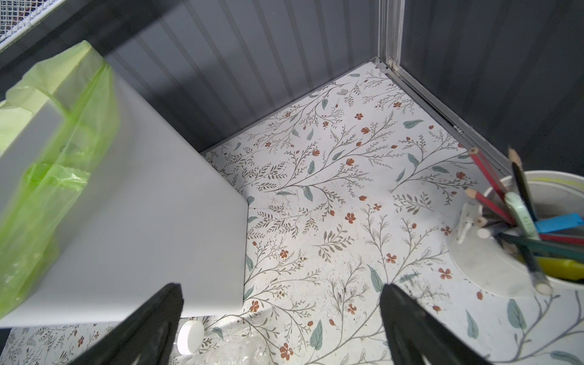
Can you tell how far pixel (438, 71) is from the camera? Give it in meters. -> 0.404
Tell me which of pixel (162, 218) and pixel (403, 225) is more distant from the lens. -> pixel (403, 225)
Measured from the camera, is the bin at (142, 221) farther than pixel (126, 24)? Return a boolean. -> false
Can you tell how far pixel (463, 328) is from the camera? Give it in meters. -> 0.237
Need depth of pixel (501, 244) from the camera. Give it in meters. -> 0.170
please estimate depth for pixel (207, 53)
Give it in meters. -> 0.431
